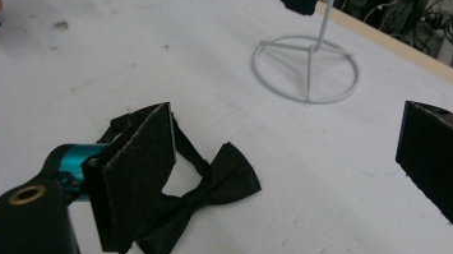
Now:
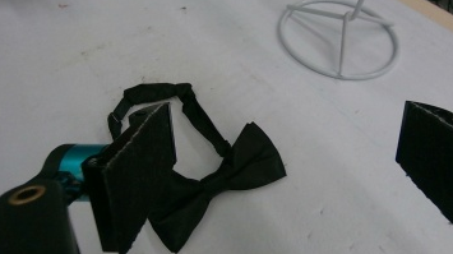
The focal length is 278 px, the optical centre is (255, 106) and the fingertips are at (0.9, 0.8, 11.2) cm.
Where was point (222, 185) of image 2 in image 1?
[202, 199]
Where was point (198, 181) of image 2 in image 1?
[179, 198]
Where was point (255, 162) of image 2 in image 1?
[232, 178]
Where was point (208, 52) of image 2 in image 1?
[189, 84]
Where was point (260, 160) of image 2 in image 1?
[237, 176]
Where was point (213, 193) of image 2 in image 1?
[194, 207]
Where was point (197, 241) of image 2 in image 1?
out of view
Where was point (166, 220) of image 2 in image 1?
[149, 236]
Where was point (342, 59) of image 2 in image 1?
[309, 85]
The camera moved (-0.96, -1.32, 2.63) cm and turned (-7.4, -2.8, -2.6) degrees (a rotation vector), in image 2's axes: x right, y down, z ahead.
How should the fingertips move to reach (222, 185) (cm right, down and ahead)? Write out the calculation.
Same point in image 1: (202, 199)
Lens distortion: small
Corrected for the turn = (202, 199) rotated by (7.4, 2.8, 2.6) degrees = (214, 158)
Parallax in y = 158 - 185 = -27 px
Pixels from centre = 158 - 106 = 52 px
Depth = (focal length * move down - pixels from centre * move ahead) / parallax = (278 * (-1.32) - 52 * 2.63) / (-27) = (-366.96 - 136.76) / (-27) = -503.72 / (-27) = 18.7 cm
Right of the camera = (x - centre x) * depth / focal length = (222 - 255) * 18.7 / 278 = -2.2 cm
Down from the camera = (y - centre y) * depth / focal length = (185 - 106) * 18.7 / 278 = 5.3 cm
Offset = (right, down, depth) - fingertips = (-2.2, 5.3, 18.7) - (0.9, 0.8, 11.2) = (-3.1, 4.5, 7.5) cm
Is that point where the fingertips would close? no
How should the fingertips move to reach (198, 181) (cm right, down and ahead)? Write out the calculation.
Same point in image 1: (179, 198)
Lens distortion: small
Corrected for the turn = (179, 198) rotated by (7.4, 2.8, 2.6) degrees = (193, 156)
Parallax in y = 156 - 181 = -25 px
Pixels from centre = 156 - 106 = 50 px
Depth = (focal length * move down - pixels from centre * move ahead) / parallax = (278 * (-1.32) - 50 * 2.63) / (-25) = (-366.96 - 131.5) / (-25) = -498.46 / (-25) = 19.9 cm
Right of the camera = (x - centre x) * depth / focal length = (198 - 255) * 19.9 / 278 = -4.1 cm
Down from the camera = (y - centre y) * depth / focal length = (181 - 106) * 19.9 / 278 = 5.4 cm
Offset = (right, down, depth) - fingertips = (-4.1, 5.4, 19.9) - (0.9, 0.8, 11.2) = (-5.0, 4.6, 8.7) cm
Is that point where the fingertips would close? no
